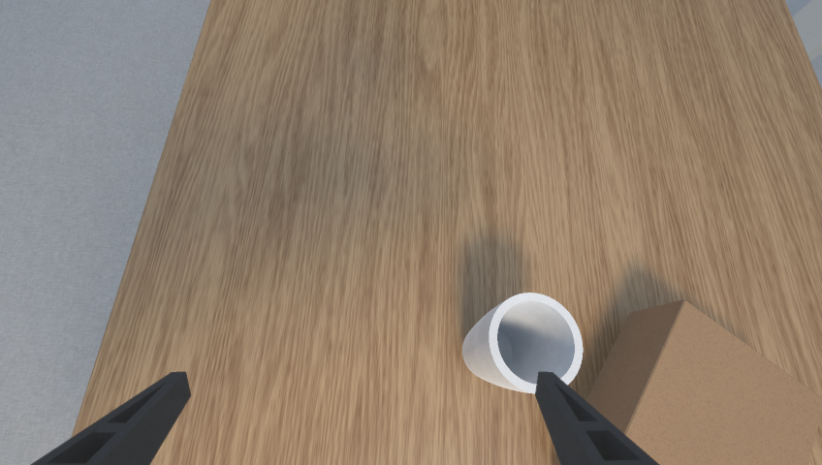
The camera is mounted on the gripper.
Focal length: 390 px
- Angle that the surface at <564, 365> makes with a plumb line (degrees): 2°
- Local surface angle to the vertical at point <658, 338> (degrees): 0°
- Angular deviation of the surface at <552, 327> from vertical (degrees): 3°
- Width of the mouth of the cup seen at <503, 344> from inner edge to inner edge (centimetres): 4 centimetres
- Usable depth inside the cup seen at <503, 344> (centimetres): 8 centimetres
